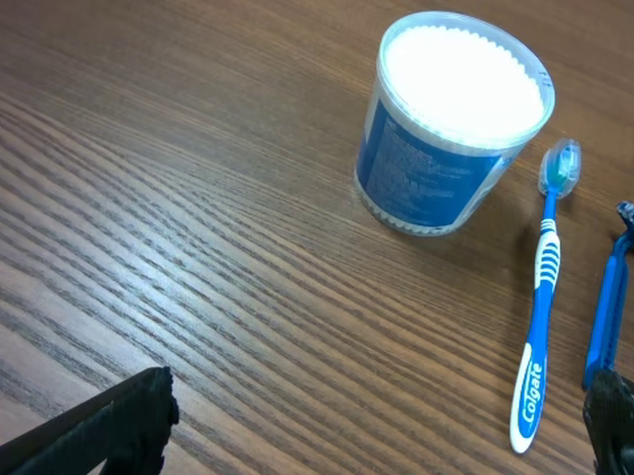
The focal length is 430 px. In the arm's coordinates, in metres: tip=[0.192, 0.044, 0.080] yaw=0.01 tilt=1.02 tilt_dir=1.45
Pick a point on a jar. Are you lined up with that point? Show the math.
Jar: pixel (455, 119)
Where the gripper would land if it went straight down: (328, 439)
Error right in the picture ≈ 0.035 m
Error up in the picture ≈ 0.114 m
Picture right, in the arm's axes = (cos(yaw), sin(yaw)) = (cos(0.01), sin(0.01)) = (1.000, 0.010)
Picture up, in the arm's axes = (-sin(yaw), cos(yaw)) = (-0.010, 1.000)
Move = error right × picture right + error up × picture up = 0.035 × (1.000, 0.010) + 0.114 × (-0.010, 1.000) = (0.034, 0.114) m
Goal = tip + move = (0.192, 0.044) + (0.034, 0.114) = (0.226, 0.158) m
Distance to move = √(0.034² + 0.114²) = 0.119 m
Lined up (within 0.02 m)? 0.119 ≥ 0.02, so no
